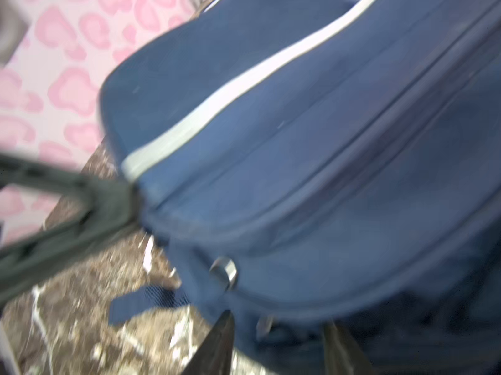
A vertical line starts at the photo's centre and slides sideways. To reach a side edge without ever crossing the navy strap at column 150, row 297, which way should it slide, right or left? -> right
In an upside-down mirrored copy of this picture, flipped only top to bottom, which half holds the part of the bag at column 344, row 146: right or left? -> right
